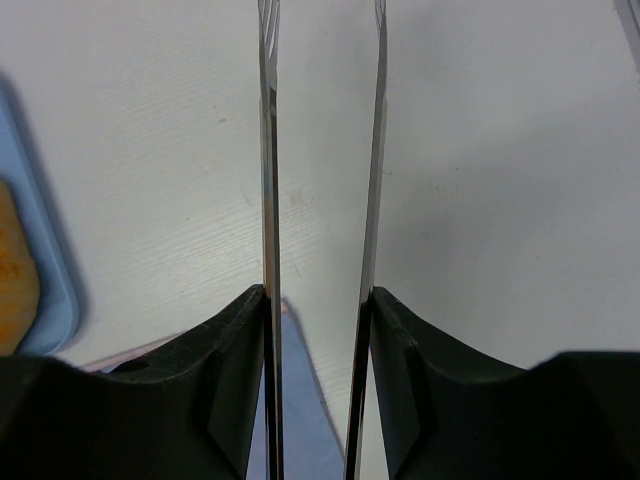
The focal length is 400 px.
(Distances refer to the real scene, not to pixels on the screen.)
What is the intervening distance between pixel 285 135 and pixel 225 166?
0.155 feet

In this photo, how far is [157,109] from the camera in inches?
10.89

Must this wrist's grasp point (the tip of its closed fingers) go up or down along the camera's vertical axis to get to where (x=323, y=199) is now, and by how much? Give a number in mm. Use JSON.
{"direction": "up", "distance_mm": 48}

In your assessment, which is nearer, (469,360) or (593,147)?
(469,360)

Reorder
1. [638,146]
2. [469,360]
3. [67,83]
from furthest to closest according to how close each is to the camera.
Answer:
1. [67,83]
2. [638,146]
3. [469,360]

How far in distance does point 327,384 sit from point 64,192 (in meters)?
0.234

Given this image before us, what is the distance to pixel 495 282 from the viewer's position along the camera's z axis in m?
0.267

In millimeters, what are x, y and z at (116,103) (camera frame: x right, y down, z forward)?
(-142, -96, 278)

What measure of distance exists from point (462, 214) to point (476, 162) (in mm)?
36

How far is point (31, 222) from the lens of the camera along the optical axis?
11.17 inches

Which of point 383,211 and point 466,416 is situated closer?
point 466,416

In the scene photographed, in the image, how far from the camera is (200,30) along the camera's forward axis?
10.75 inches

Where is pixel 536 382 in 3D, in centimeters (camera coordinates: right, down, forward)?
(2.2, 1.4, 3.9)

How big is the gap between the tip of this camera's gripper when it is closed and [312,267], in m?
0.125

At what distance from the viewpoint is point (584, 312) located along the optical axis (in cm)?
26.4

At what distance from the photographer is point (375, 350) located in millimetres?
134

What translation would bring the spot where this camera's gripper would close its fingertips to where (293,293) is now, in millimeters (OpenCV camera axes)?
(-16, 18, 126)

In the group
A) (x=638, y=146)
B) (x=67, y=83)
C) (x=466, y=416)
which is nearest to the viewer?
(x=466, y=416)

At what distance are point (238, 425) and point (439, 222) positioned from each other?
0.205 meters

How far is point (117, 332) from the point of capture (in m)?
0.284

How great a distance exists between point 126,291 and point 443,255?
0.740 feet

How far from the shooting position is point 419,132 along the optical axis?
26.6 cm

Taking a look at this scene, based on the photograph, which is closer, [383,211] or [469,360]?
[469,360]

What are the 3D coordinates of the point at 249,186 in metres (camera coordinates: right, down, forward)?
(-0.047, -0.036, 0.275)

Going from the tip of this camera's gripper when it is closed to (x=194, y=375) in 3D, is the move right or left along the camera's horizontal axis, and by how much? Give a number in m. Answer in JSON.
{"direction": "left", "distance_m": 0.022}

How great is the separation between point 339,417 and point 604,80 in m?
0.290

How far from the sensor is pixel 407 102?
0.873ft
